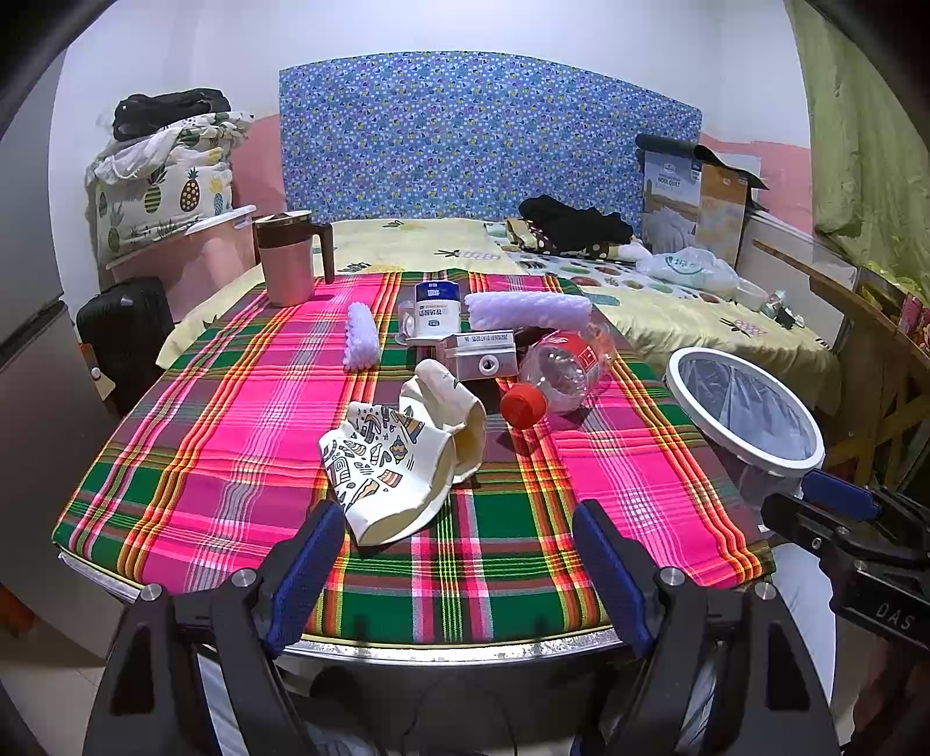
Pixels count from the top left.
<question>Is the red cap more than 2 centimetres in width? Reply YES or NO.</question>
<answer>YES</answer>
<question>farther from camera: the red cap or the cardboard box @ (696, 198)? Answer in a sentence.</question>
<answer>Of the red cap and the cardboard box @ (696, 198), the one sitting further away is the cardboard box.</answer>
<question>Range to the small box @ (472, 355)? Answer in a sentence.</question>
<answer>Relative to the camera, the small box @ (472, 355) sits at a depth of 26.6 centimetres.</answer>
